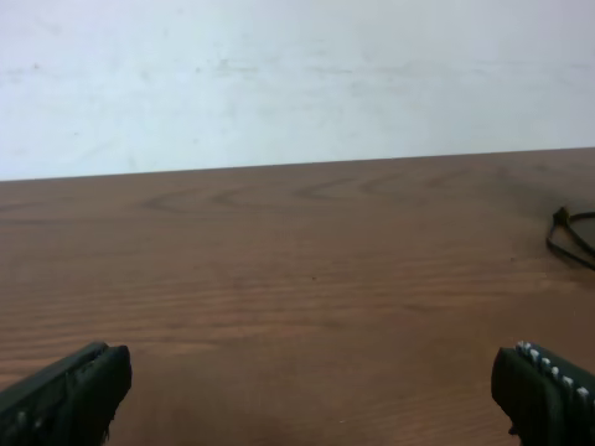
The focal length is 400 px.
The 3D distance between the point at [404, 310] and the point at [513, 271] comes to 5.7 in.
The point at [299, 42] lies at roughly 21.1 in from the camera.
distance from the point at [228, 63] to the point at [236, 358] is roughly 15.2 in
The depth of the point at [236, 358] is 12.0 in.
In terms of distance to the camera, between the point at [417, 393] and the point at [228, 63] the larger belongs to the point at [228, 63].
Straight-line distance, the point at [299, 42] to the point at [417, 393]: 17.7 in.
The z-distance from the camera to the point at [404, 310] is 14.0 in.
